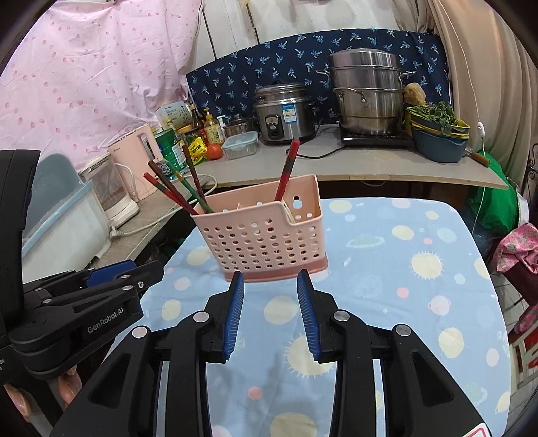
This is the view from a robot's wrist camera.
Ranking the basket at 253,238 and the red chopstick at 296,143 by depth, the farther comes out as the basket.
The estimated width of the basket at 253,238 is 17.9 cm.
